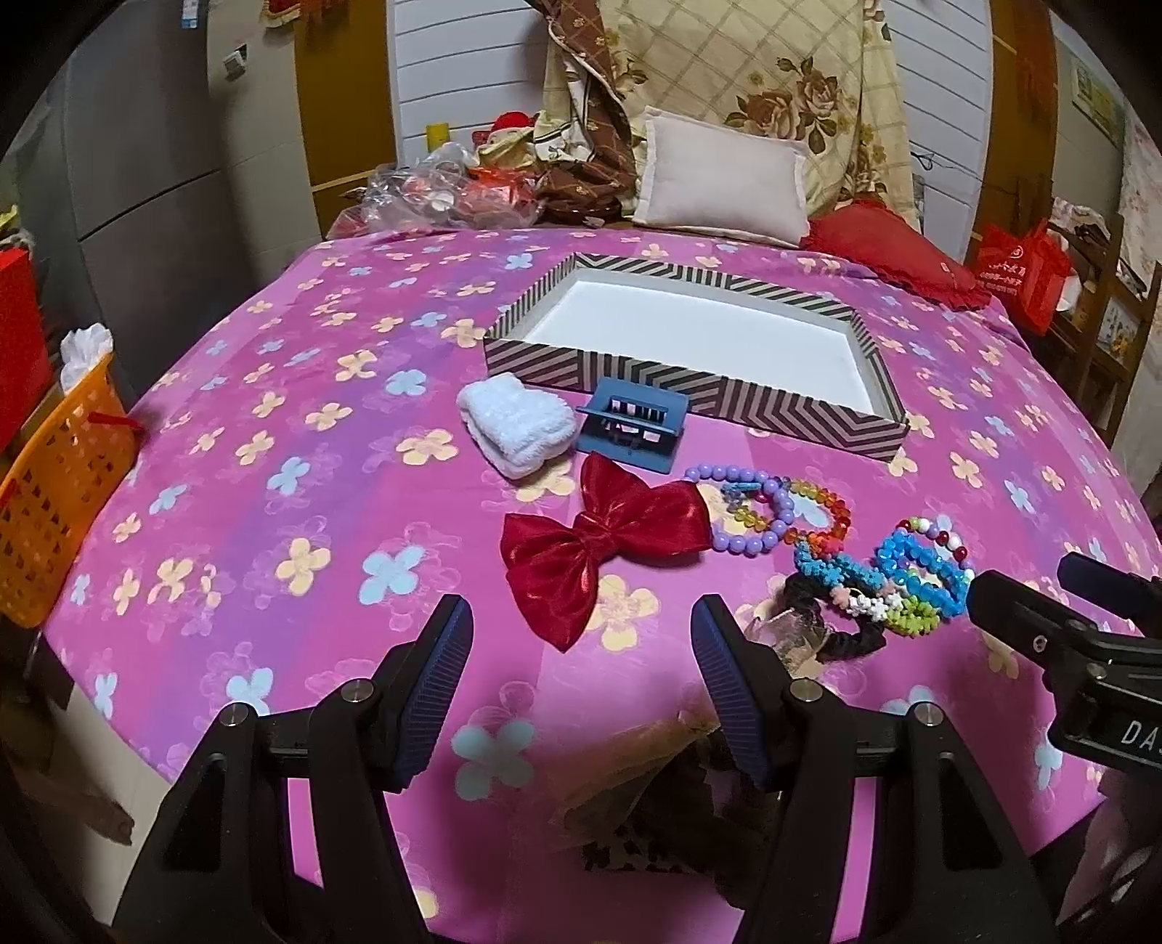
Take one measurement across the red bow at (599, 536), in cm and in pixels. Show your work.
Actual size: about 10.4 cm
Opposite edges: (515, 597), (677, 481)
Size in pixels = sqrt((677 - 515)^2 + (597 - 481)^2) = 199 px
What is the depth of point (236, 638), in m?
0.188
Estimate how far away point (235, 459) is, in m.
0.293
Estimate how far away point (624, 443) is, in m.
0.281
